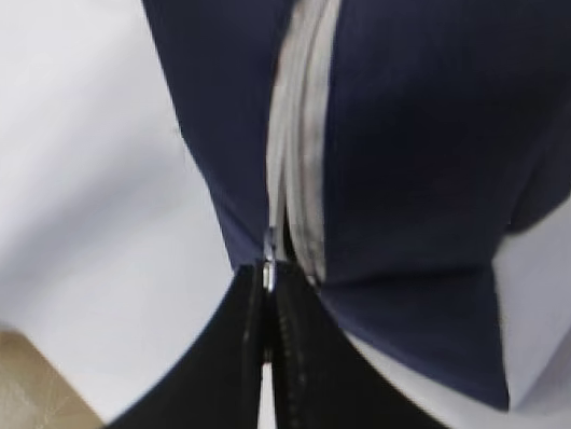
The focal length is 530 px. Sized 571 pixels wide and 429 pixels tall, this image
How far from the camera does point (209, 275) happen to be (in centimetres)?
28.8

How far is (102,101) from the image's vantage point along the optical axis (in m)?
0.382

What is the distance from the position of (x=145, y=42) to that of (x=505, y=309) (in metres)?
0.320

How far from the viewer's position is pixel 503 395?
0.226m

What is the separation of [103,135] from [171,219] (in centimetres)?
9.6

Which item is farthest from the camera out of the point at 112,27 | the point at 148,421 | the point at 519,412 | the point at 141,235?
the point at 112,27

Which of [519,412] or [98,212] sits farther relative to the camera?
[98,212]

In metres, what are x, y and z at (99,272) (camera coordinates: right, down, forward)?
(-0.107, 0.033, 0.304)

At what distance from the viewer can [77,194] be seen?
33.9cm

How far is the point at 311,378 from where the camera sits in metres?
0.076

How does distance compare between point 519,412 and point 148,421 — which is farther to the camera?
point 519,412

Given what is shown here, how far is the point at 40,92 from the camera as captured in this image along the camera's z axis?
0.402 metres

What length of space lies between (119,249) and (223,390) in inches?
9.96

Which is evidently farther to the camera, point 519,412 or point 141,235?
point 141,235

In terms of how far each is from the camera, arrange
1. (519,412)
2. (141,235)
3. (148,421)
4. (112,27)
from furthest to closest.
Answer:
(112,27) > (141,235) > (519,412) > (148,421)

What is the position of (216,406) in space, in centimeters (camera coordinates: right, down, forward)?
(-0.9, 2.4, 6.9)

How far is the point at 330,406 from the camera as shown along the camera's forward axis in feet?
0.227

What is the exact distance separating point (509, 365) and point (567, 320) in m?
0.034

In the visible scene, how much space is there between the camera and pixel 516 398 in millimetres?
230

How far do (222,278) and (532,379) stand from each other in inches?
6.00

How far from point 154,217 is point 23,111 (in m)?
0.163

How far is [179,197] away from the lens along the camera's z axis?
32.1cm

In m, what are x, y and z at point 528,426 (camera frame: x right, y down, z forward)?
(0.099, 0.086, 0.224)
